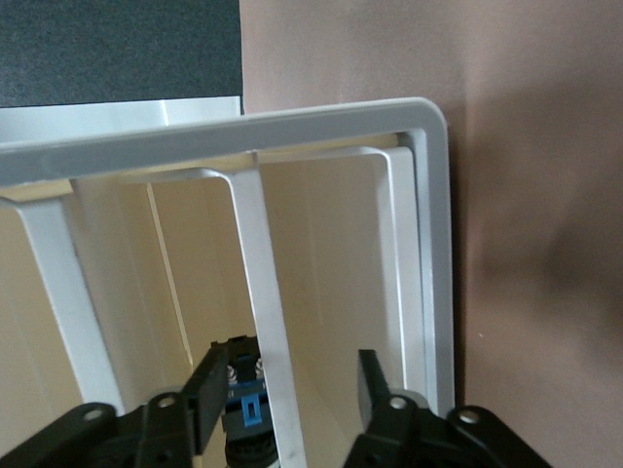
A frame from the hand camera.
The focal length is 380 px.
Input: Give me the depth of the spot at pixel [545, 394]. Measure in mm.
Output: 145
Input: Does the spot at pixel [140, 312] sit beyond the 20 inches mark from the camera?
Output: No.
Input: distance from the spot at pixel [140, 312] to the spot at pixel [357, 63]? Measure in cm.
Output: 19.8
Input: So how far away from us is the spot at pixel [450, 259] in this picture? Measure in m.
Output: 0.174
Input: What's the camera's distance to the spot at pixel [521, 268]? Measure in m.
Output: 0.147
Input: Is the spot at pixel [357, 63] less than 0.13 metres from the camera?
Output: No.
